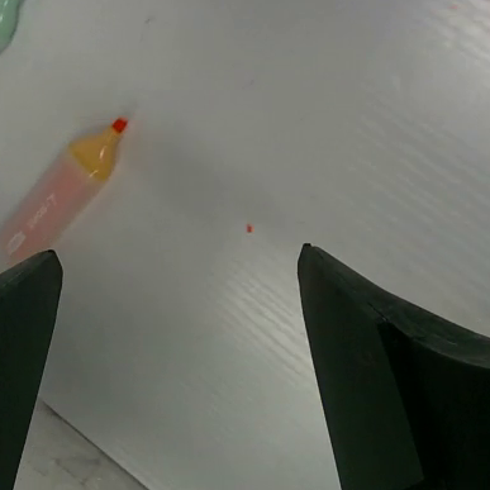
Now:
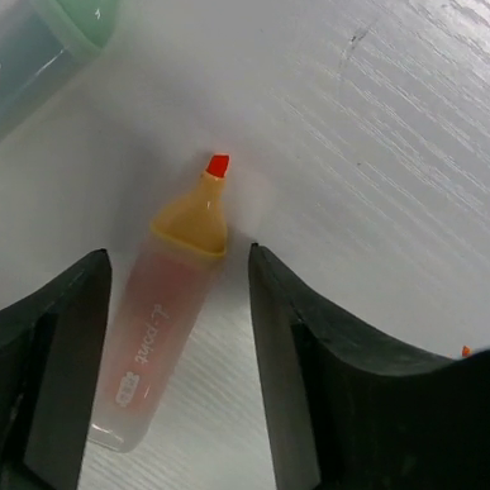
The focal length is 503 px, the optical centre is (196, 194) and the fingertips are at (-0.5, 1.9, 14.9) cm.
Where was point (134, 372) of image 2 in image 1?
[23, 233]
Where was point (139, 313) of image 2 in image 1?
[40, 196]
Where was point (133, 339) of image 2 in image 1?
[29, 212]
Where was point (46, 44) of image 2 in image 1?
out of view
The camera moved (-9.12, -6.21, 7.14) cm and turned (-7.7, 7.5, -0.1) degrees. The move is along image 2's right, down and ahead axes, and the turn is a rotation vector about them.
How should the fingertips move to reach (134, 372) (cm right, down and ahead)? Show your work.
Same point in image 1: (23, 233)
Lens distortion: small
Corrected for the turn = (23, 233) rotated by (7.7, -7.5, 0.1) degrees = (-54, 165)
Parallax in y = 165 - 372 = -207 px
Pixels from centre = 165 - 194 = -29 px
Depth = (focal length * move down - pixels from centre * move ahead) / parallax = (503 * (-6.21) - (-29) * 7.14) / (-207) = (-3123.63 - (-207.06)) / (-207) = -2916.57 / (-207) = 14.1 cm
Right of the camera = (x - centre x) * depth / focal length = (134 - 196) * 14.1 / 503 = -1.7 cm
Down from the camera = (y - centre y) * depth / focal length = (372 - 194) * 14.1 / 503 = 5.0 cm
From the fingertips = (right, down, depth) - fingertips = (-1.7, 5.0, 14.1) - (-0.5, 1.9, 14.9) = (-1.2, 3.1, -0.8) cm
Would the fingertips close on that exact spot? maybe
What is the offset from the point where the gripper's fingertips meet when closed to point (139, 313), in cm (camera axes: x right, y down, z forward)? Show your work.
Same point in image 1: (40, 196)
Lens distortion: small
Corrected for the turn = (40, 196) rotated by (7.7, -7.5, 0.1) degrees = (-37, 126)
Parallax in y = 126 - 313 = -187 px
Pixels from centre = 126 - 194 = -68 px
Depth = (focal length * move down - pixels from centre * move ahead) / parallax = (503 * (-6.21) - (-68) * 7.14) / (-187) = (-3123.63 - (-485.52)) / (-187) = -2638.11 / (-187) = 14.1 cm
Right of the camera = (x - centre x) * depth / focal length = (139 - 196) * 14.1 / 503 = -1.6 cm
Down from the camera = (y - centre y) * depth / focal length = (313 - 194) * 14.1 / 503 = 3.3 cm
From the fingertips = (right, down, depth) - fingertips = (-1.6, 3.3, 14.1) - (-0.5, 1.9, 14.9) = (-1.1, 1.4, -0.8) cm
Would the fingertips close on that exact spot? yes
